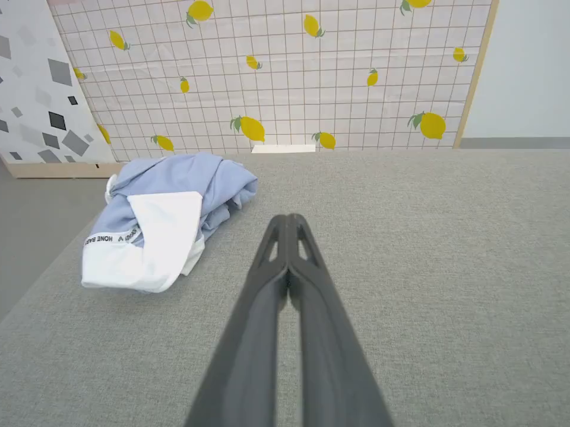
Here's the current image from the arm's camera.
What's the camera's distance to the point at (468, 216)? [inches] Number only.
12.6
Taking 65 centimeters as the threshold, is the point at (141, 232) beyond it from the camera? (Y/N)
N
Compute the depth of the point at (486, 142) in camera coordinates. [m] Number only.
1.127
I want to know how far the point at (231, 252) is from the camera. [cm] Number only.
30.4
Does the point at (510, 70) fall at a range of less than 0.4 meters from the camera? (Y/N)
N
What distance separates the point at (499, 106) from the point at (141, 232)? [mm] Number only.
1266
